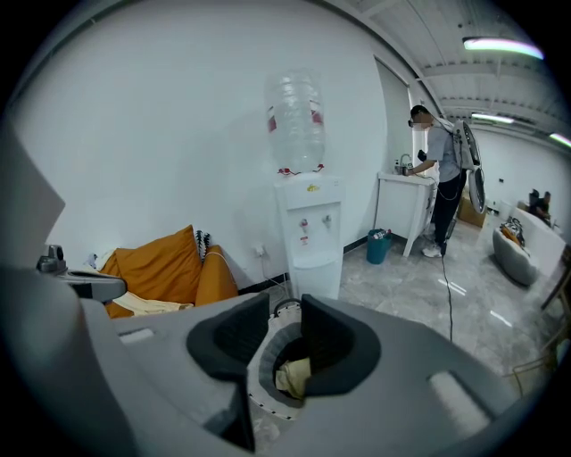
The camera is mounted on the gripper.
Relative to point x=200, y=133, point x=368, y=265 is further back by 595 millimeters.
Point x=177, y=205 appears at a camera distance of 629 millimeters.
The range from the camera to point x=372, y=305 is 784 millimeters.
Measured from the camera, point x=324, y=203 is 539 millimeters away.
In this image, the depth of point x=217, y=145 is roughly 617 millimeters.
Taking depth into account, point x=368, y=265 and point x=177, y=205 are 1572 millimeters apart.
